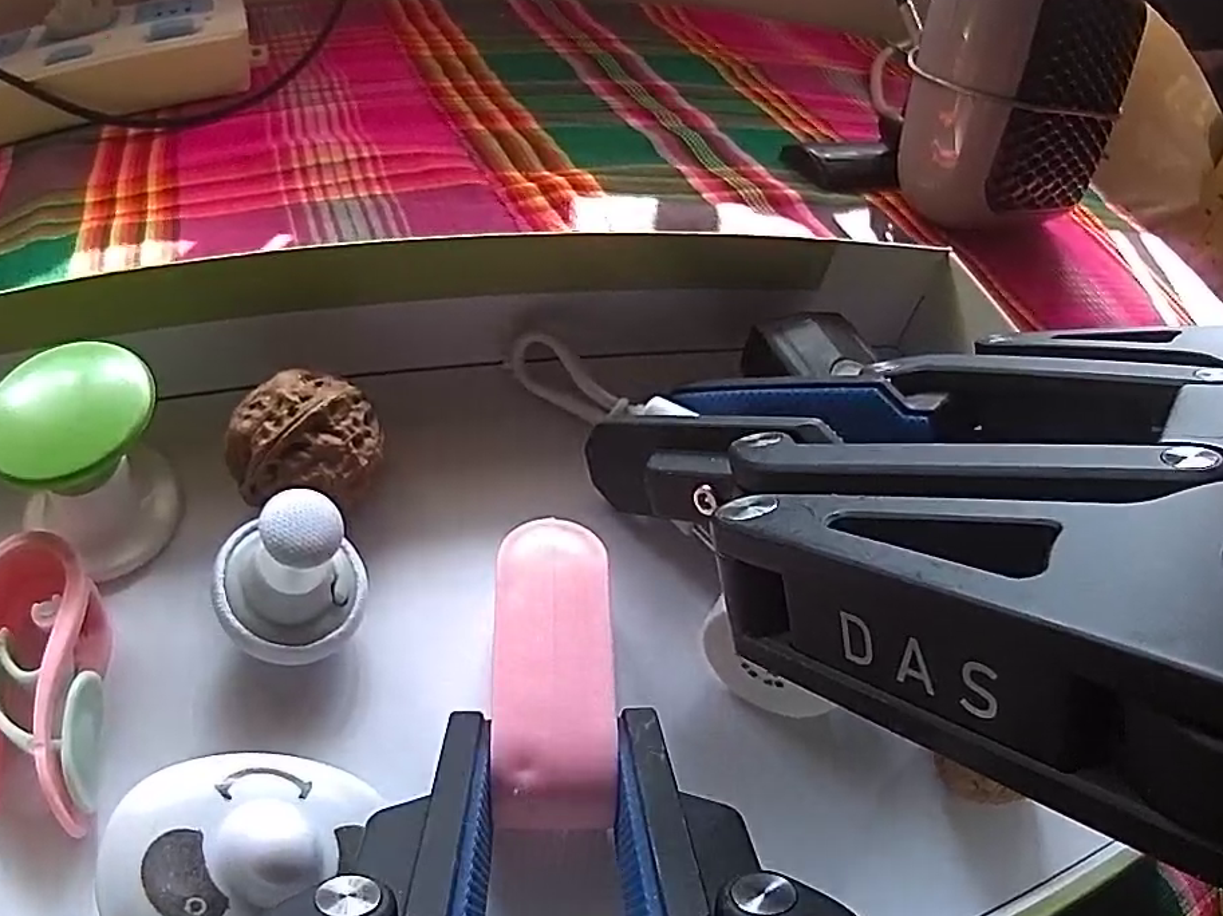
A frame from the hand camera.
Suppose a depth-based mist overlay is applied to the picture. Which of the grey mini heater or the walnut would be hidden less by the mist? The walnut
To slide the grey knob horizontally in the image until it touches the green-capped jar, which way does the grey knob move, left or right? Left
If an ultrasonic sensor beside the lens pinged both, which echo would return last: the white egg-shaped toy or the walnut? The walnut
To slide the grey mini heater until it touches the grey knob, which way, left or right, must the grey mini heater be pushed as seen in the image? Left
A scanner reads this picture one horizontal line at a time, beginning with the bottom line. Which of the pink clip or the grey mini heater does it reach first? The pink clip
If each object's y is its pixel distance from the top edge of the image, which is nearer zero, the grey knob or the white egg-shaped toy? The grey knob
